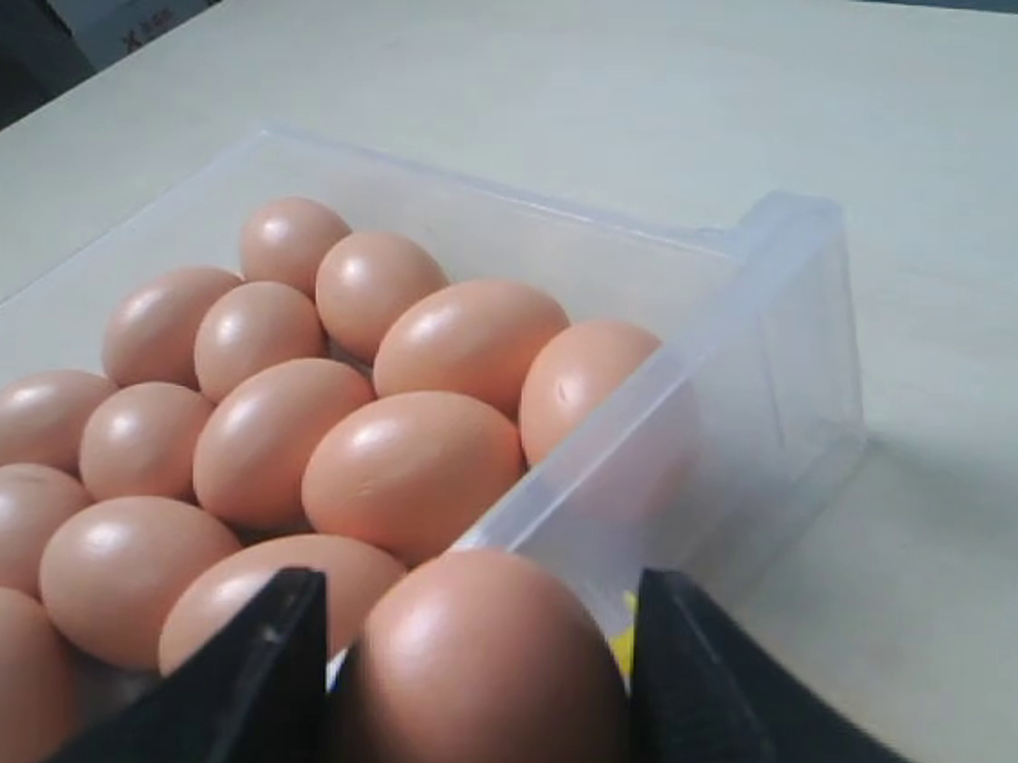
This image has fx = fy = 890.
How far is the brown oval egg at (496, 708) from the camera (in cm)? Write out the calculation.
Actual size ≈ 3.6 cm
Endpoints: (325, 708), (627, 708)
Size in the image = 627 − 325 = 302 px
Depth = focal length × actual size / size in the image = 890 × 3.6 / 302 = 10.6 cm
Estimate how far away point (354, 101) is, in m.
0.517
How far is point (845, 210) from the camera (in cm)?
30.8
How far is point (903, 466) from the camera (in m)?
0.227
